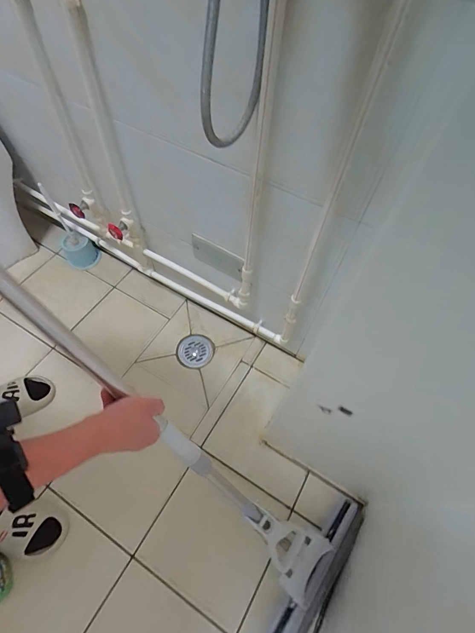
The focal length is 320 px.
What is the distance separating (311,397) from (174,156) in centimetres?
78.1

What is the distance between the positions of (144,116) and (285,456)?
36.71 inches

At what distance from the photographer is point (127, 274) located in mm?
1264

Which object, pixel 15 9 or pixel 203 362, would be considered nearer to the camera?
pixel 15 9

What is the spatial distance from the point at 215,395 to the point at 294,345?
31.1 cm

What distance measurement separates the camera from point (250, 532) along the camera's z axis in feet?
2.661

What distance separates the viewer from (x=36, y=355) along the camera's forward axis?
3.818 ft

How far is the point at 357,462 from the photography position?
0.916 m

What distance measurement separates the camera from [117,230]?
35.93 inches

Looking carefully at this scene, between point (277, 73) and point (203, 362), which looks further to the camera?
point (203, 362)

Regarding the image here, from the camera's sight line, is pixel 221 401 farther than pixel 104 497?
Yes

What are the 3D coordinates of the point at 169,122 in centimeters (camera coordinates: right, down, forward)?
(-13.7, -39.4, 65.7)

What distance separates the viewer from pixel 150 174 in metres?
0.787

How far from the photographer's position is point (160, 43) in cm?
53.9

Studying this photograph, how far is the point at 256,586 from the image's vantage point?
0.773 m

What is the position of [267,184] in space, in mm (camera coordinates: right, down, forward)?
(58, -260, 638)

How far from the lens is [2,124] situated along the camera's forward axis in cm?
102.4

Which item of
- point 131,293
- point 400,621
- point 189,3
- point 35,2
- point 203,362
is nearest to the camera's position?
point 189,3

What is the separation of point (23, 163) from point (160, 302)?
0.687m

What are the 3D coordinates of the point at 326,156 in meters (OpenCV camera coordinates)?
(0.159, -0.285, 0.578)

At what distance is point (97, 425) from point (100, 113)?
26.79 inches

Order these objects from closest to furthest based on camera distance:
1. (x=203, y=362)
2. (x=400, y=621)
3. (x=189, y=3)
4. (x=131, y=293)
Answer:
(x=189, y=3) → (x=400, y=621) → (x=203, y=362) → (x=131, y=293)

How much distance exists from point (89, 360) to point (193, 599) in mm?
730
